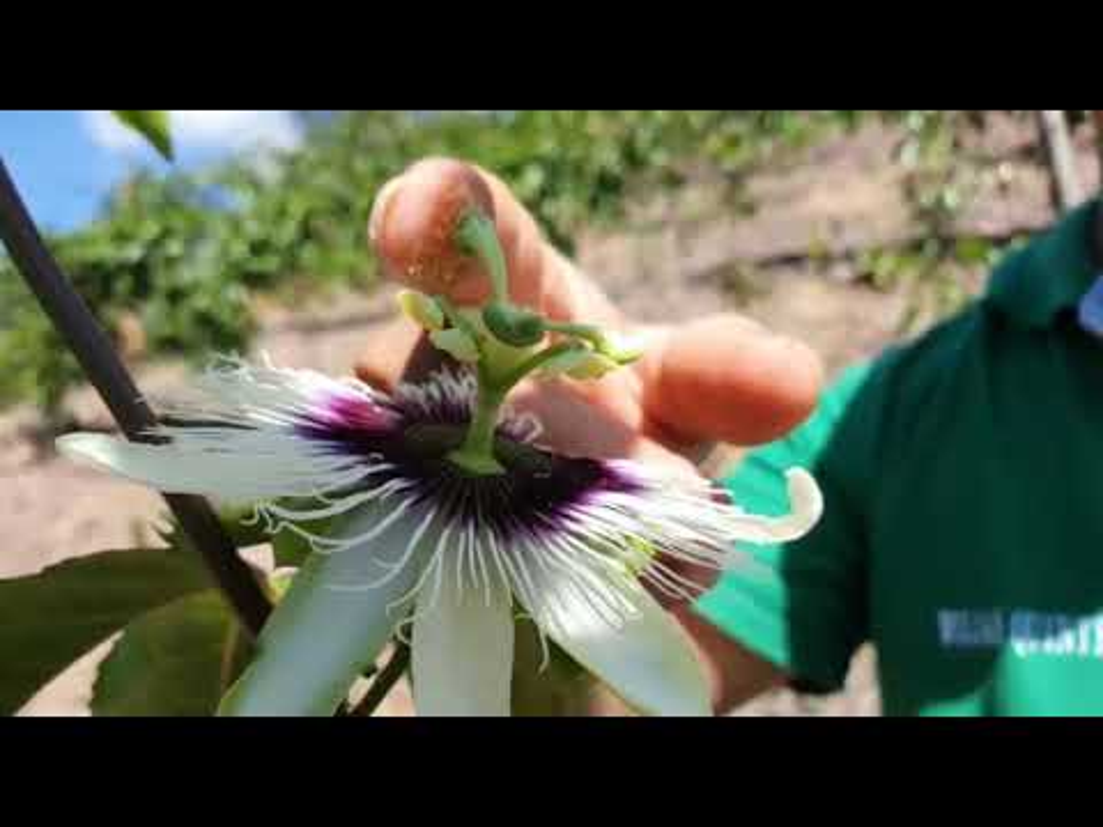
### depth from camera for the dark purple flower center at (458, 485)
8.1 in.

### Compute the depth of the white petal at (219, 465) in camera coordinates.
7.3 in.

### How long is the dark purple flower center at (458, 485)?
1.3 in.

